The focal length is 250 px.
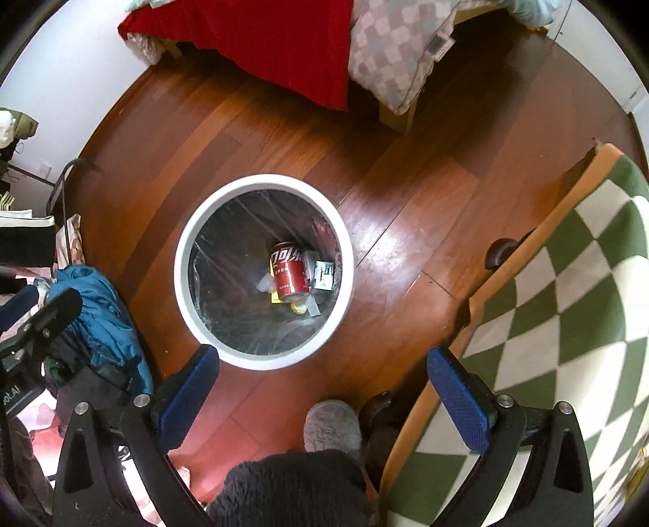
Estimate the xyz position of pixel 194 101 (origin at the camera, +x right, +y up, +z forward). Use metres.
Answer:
(-0.483, 0.653, 0.679)

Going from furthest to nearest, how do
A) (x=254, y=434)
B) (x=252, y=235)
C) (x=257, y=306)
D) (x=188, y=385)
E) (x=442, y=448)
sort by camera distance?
(x=254, y=434), (x=257, y=306), (x=252, y=235), (x=442, y=448), (x=188, y=385)

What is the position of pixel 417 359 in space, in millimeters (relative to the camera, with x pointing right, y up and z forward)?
(200, -179, 483)

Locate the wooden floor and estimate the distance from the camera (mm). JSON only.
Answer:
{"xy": [406, 195], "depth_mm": 526}

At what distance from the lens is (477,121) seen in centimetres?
51.6

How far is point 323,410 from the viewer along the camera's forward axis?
456 mm

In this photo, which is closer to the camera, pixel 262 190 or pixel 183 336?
pixel 262 190

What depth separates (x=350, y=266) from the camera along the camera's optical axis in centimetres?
26.1

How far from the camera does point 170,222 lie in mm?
616

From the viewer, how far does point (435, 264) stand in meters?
0.50

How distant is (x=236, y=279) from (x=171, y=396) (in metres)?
0.37

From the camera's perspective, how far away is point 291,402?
511 mm

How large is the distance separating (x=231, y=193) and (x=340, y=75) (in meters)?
0.34

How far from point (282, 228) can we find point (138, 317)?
0.57 meters

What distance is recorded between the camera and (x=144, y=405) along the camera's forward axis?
59mm

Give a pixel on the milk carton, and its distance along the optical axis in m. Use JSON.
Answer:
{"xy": [323, 276], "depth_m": 0.404}

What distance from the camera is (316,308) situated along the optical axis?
0.48 m

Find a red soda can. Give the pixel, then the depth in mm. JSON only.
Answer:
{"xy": [289, 273], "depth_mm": 459}

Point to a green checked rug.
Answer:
[568,284]

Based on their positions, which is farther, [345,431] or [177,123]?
[177,123]

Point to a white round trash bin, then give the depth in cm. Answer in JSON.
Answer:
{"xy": [264, 367], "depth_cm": 27.0}

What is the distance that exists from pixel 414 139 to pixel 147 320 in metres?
0.88
